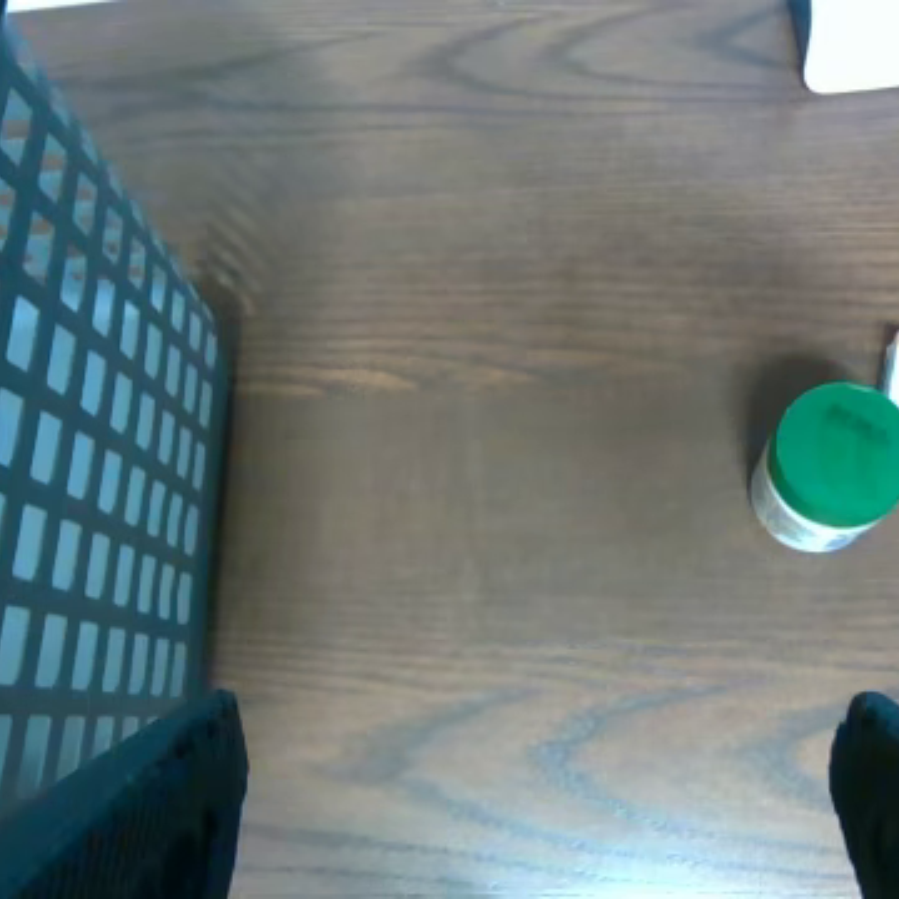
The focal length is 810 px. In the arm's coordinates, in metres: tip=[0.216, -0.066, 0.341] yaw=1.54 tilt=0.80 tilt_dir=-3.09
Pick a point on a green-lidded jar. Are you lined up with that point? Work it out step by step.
Green-lidded jar: at (840, 460)
Where the gripper would land, going straight down: (584, 740)
Offset right in the picture ≈ 0.119 m
Offset up in the picture ≈ 0.123 m
Picture right, in the arm's axes = (cos(yaw), sin(yaw)) = (cos(1.54), sin(1.54)) = (0.031, 1.000)
Picture up, in the arm's axes = (-sin(yaw), cos(yaw)) = (-1.000, 0.031)
Move = offset right · picture right + offset up · picture up = 0.119 · (0.031, 1.000) + 0.123 · (-1.000, 0.031) = (-0.119, 0.123) m
New position = tip + move = (0.216, -0.066) + (-0.119, 0.123) = (0.097, 0.057) m
Length of the move = √((-0.119)² + 0.123²) = 0.171 m
Lined up (within 0.02 m)? 0.171 ≥ 0.02, so no
